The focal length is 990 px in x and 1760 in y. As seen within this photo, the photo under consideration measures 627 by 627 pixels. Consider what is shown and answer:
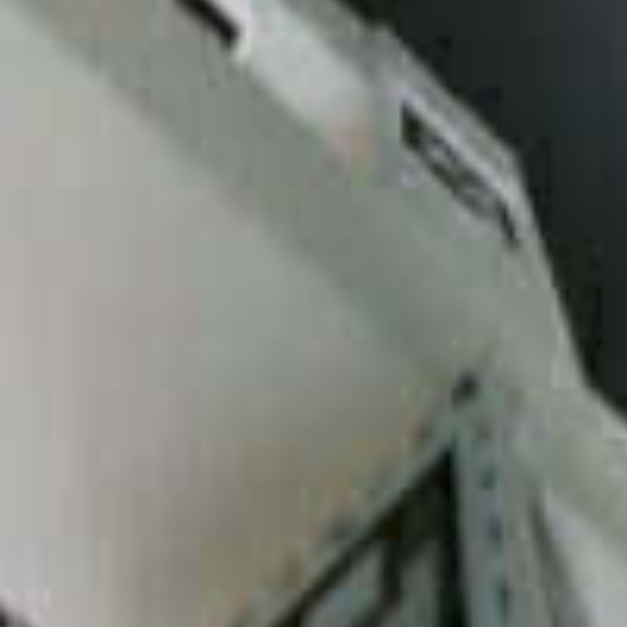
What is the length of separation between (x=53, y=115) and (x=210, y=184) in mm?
14

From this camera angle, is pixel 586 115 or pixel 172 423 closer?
pixel 172 423

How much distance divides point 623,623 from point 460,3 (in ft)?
0.34

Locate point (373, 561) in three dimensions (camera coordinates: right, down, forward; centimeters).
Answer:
(0.5, 1.1, 8.1)

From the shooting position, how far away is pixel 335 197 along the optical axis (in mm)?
104

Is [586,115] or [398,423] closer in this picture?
[398,423]

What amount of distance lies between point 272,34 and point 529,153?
59 mm

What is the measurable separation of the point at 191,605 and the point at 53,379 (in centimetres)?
1.7

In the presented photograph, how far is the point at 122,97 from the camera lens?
0.09m

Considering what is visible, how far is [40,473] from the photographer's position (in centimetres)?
9.4

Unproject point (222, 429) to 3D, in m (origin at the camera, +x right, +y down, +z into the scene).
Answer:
(-0.008, 0.006, 0.093)

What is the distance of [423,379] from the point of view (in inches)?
3.53

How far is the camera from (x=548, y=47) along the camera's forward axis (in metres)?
0.18

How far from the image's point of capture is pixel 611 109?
0.18 meters

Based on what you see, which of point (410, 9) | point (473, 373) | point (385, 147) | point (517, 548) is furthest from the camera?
point (410, 9)

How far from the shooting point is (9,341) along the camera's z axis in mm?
92

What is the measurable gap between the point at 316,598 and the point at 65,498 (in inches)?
1.01

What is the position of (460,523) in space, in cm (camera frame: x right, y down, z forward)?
(1.1, 0.9, 7.5)

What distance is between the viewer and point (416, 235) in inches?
4.33

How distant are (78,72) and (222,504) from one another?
0.084 feet

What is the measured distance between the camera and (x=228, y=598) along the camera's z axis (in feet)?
0.31

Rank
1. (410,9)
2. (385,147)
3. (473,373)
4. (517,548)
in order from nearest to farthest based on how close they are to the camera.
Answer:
(517,548) < (473,373) < (385,147) < (410,9)

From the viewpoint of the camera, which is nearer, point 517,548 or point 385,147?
point 517,548
